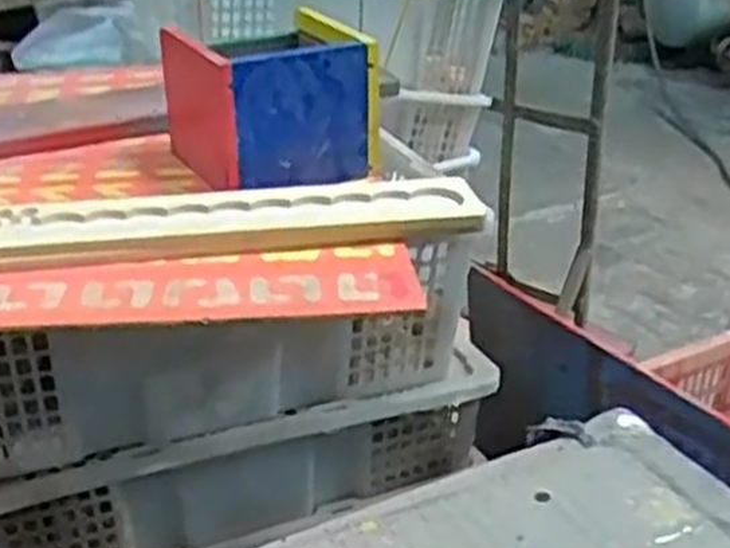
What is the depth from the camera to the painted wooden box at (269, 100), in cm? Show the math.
Opposite edges: (165, 99), (378, 99)
Real span across the line of sight ≈ 17.8 cm
Span in pixels = 378 - 165 = 213 px
Focal length ≈ 1000 px
Distance from the camera = focal length · real span / span in pixels = 1000 · 17.8 / 213 = 83.6 cm
